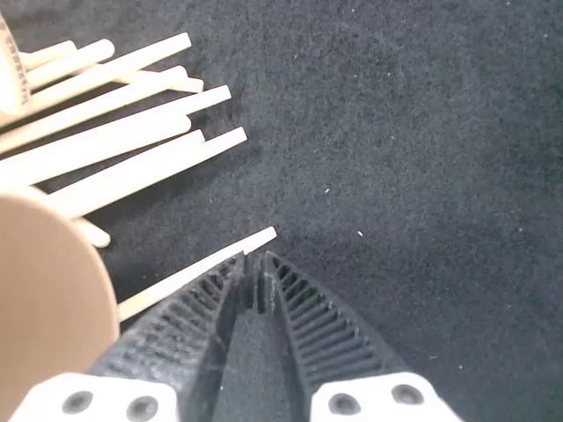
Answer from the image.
Q: What distance is the spot at pixel (417, 112) from the camera at, in millimeters? Answer in JSON.
A: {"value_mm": 143}
Q: What's the distance from my viewpoint to the spot at pixel (467, 308), in millimeters? Answer in JSON.
A: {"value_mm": 139}
Q: Range to the spot at pixel (297, 34), in millimeters? Answer in JSON.
A: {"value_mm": 147}
Q: Please report the distance between the lens and the spot at pixel (374, 112). [millimeters] Answer in JSON.
A: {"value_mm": 144}
